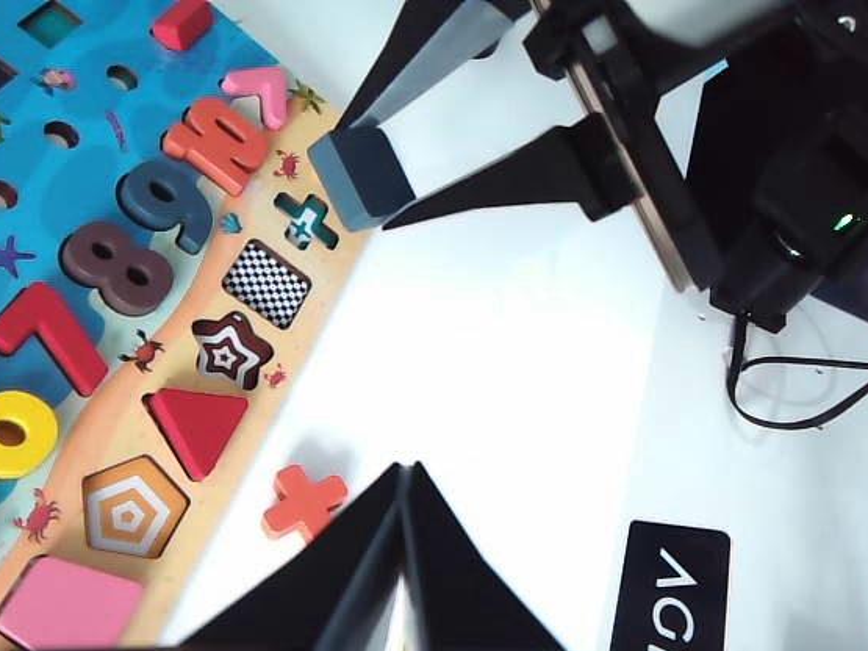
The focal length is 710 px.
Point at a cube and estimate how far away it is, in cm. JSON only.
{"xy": [363, 176], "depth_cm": 21.3}
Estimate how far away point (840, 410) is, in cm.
42.6
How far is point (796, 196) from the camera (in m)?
0.372
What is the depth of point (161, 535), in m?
0.233
